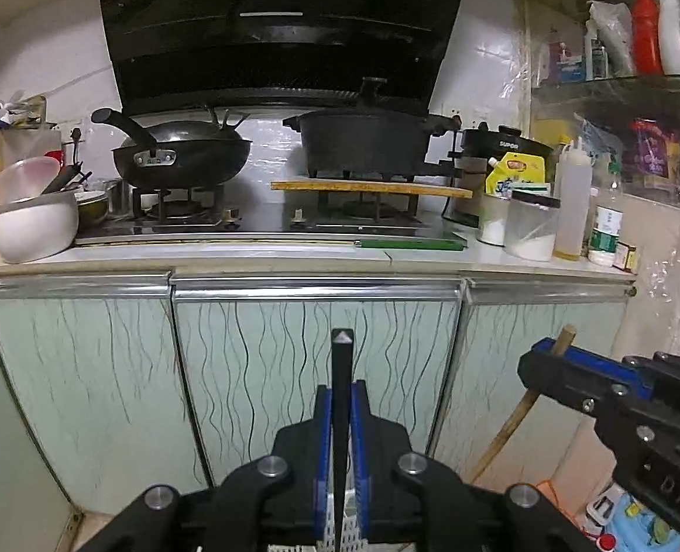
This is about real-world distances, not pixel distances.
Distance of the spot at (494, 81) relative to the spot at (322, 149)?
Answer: 70.3 cm or so.
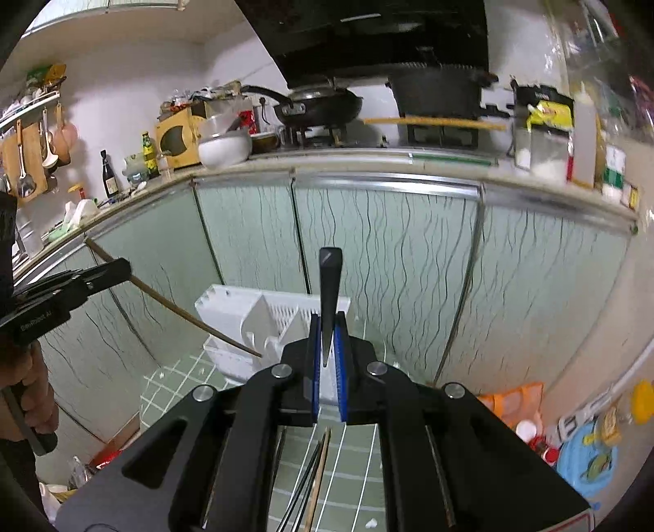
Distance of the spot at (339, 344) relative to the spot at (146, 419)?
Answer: 51.5 cm or so.
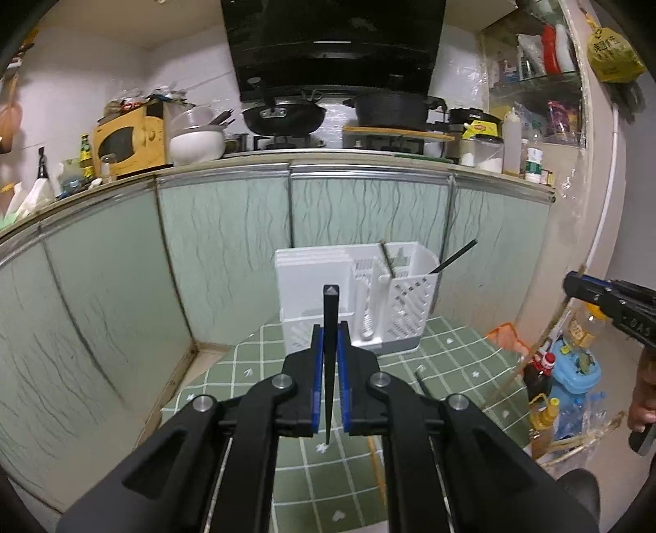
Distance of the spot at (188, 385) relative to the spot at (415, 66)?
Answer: 130.8 cm or so.
